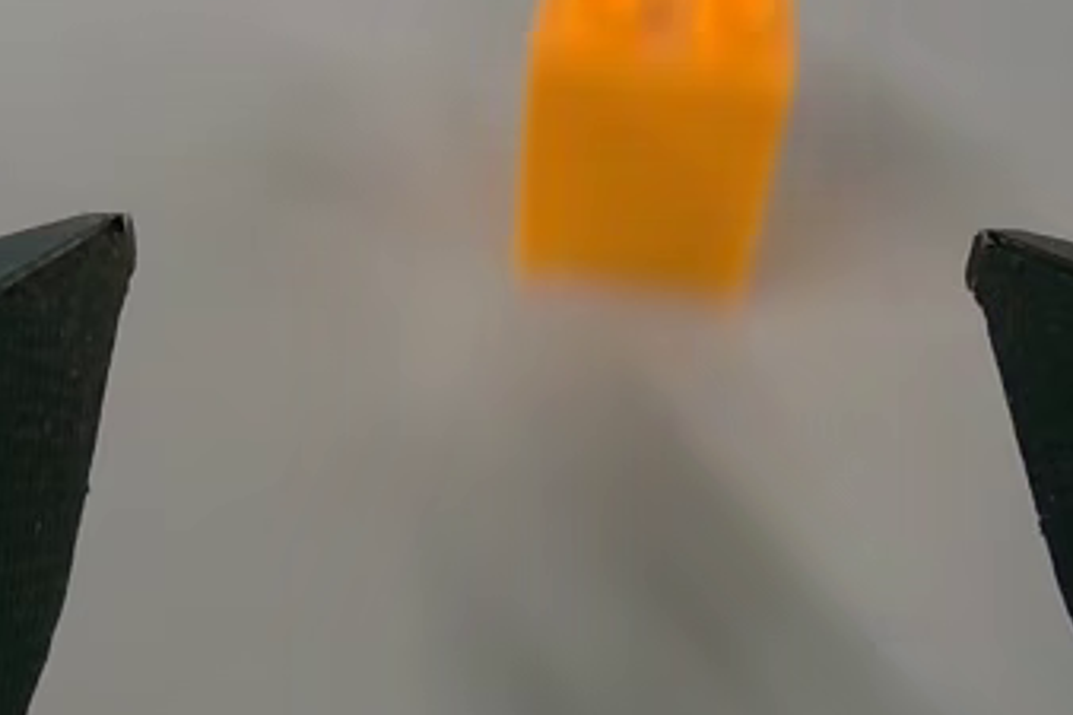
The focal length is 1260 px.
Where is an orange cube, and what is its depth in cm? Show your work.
Location: (658, 100)
Opposite edges: (525, 82), (790, 115)
Apparent size = √((790 − 525)² + (115 − 82)²) = 267 px
Real size ≈ 3.4 cm
Depth = focal length × real size ÷ apparent size = 1260 × 3.4 ÷ 267 = 16.0 cm
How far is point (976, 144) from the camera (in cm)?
19.5
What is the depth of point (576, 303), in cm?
17.0
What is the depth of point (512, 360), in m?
0.16
